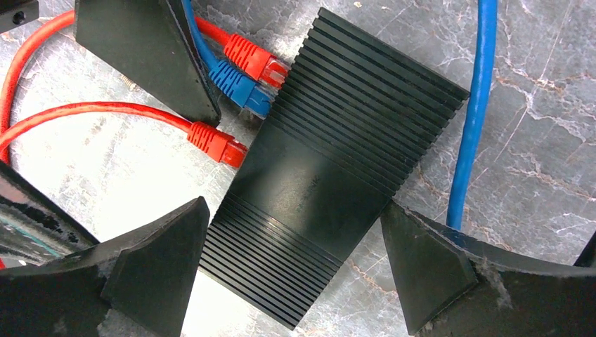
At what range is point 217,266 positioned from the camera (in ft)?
0.510

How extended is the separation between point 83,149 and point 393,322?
0.224 meters

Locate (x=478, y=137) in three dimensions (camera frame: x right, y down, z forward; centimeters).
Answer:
(7.7, -1.3, 12.8)

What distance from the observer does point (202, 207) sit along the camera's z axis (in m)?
0.142

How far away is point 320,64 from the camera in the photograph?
4.73 inches

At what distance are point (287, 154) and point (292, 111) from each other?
1.9 cm

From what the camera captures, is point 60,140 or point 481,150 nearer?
point 481,150

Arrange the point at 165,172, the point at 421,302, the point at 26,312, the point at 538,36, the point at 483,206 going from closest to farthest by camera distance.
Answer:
the point at 26,312
the point at 421,302
the point at 538,36
the point at 483,206
the point at 165,172

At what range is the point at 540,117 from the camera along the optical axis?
0.426 ft

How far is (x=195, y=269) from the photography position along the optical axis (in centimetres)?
13.1

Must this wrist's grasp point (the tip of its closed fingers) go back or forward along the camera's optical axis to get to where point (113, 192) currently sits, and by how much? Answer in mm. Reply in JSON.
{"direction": "forward", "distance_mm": 55}

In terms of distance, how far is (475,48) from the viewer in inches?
5.13

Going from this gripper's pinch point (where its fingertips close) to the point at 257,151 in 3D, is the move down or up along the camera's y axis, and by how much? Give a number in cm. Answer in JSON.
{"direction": "up", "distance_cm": 2.5}

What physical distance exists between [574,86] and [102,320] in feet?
0.594

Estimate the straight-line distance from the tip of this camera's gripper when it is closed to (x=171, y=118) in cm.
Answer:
7.9

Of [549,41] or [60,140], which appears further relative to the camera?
[60,140]

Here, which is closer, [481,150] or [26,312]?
[26,312]

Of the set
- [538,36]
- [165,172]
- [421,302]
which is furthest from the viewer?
[165,172]

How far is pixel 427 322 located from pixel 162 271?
0.289 feet

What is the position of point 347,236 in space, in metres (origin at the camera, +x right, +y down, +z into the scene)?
(0.023, 0.030, 0.137)

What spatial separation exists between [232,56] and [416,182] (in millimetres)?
106

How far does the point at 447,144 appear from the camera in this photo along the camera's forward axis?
0.466ft

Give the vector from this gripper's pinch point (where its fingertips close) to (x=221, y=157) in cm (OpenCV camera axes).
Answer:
(-3.6, -2.3, 0.0)

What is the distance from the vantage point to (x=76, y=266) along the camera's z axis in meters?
0.067

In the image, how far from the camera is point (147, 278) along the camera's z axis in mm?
89

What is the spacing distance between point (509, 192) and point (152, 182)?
0.198 meters

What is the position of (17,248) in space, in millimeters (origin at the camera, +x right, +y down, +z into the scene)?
(-80, 23, 87)
